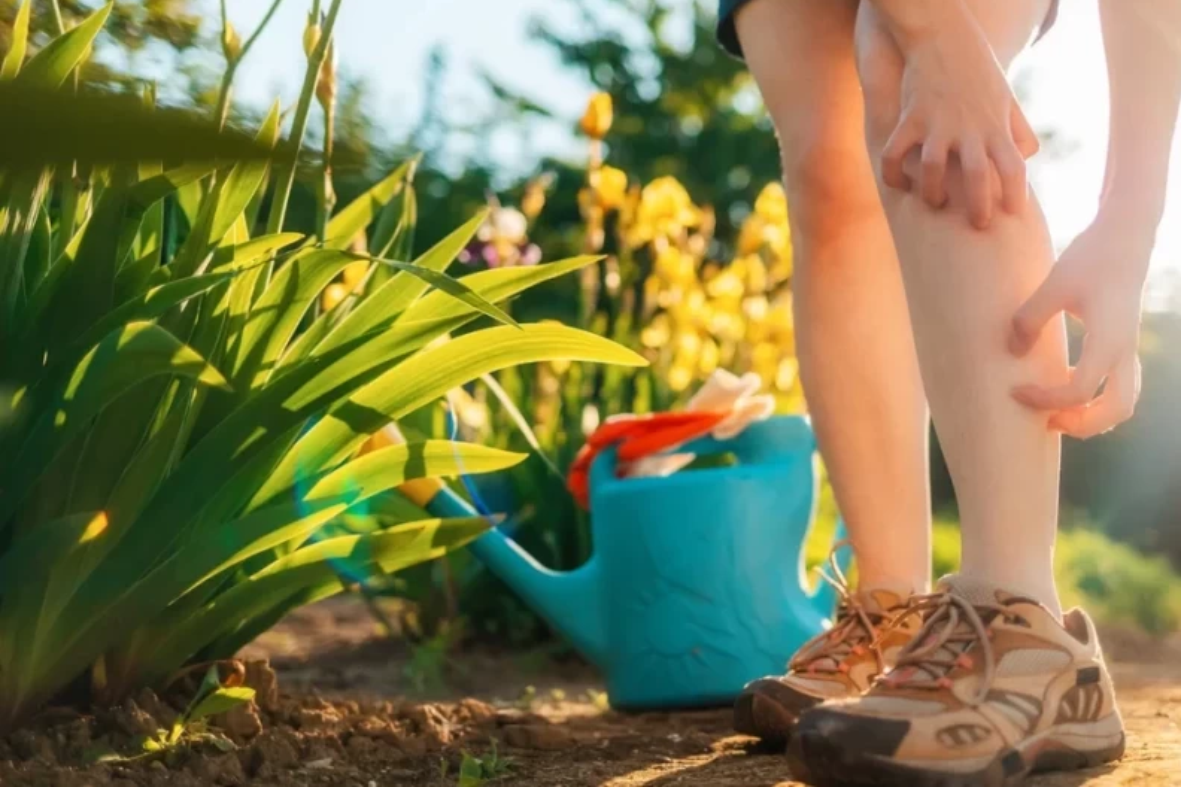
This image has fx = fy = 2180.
1. For the green plant leaf at pixel (x=437, y=385), is its width over 7 centimetres?
No.
2. Which of the green plant leaf at pixel (x=437, y=385) and the teal watering can at pixel (x=683, y=571) is the camera farther from?
The teal watering can.
3. Give the depth of the sneaker at pixel (x=828, y=665) relative to the camera. Use centimeters. Round it. Write numbers in words.
One hundred seventy-eight centimetres.
